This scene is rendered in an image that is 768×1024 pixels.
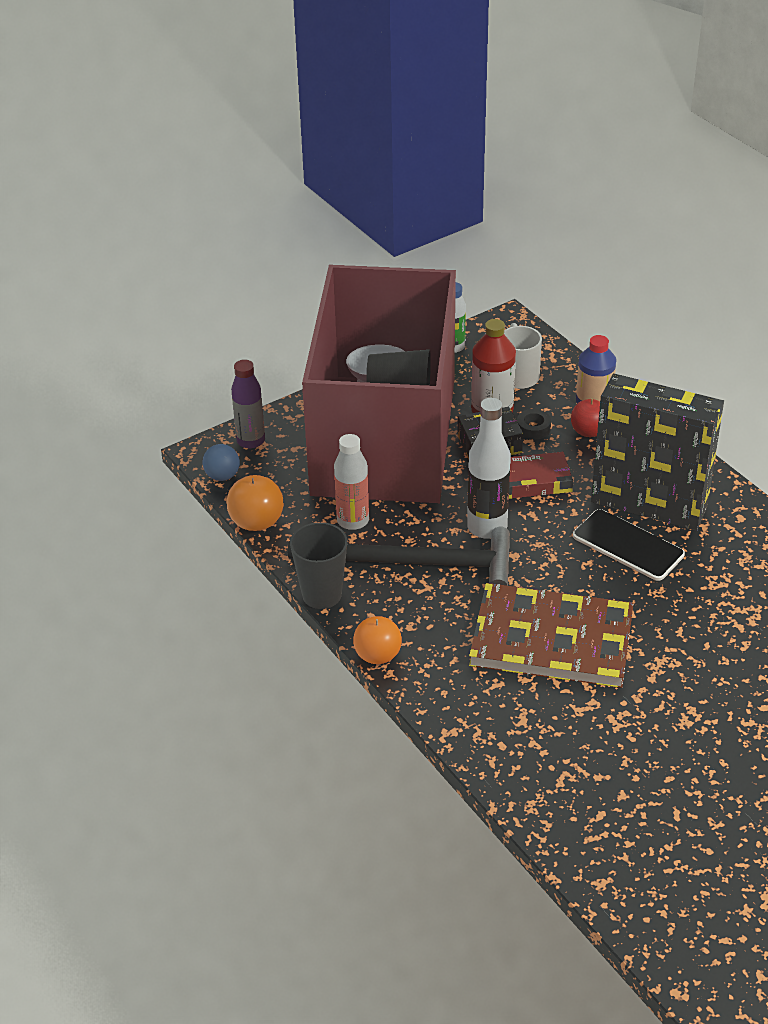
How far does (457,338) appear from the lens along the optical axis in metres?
2.721

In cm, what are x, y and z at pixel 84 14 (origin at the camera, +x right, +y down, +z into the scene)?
(-94.6, -157.1, 512.3)

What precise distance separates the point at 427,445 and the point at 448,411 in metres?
0.182

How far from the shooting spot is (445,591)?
7.631ft

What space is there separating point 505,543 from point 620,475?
0.667 feet

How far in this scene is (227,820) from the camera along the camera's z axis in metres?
2.824

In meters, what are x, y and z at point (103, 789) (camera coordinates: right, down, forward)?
(-0.498, 0.492, 2.879)

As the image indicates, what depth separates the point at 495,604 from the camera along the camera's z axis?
227.7 cm

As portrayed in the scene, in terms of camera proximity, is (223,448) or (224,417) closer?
(223,448)

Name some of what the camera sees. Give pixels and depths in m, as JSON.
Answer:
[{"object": "book", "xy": [552, 635], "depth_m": 2.232}]

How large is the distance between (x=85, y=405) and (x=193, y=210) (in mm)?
829

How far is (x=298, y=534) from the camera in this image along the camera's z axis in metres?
2.274

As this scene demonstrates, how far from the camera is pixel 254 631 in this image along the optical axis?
3154 millimetres

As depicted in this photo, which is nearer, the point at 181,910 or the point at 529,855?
the point at 529,855

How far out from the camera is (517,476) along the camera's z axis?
2.468m

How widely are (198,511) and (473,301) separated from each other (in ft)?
3.144

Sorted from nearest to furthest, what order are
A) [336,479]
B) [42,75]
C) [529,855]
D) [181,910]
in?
[529,855]
[336,479]
[181,910]
[42,75]

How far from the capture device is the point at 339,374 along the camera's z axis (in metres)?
2.688
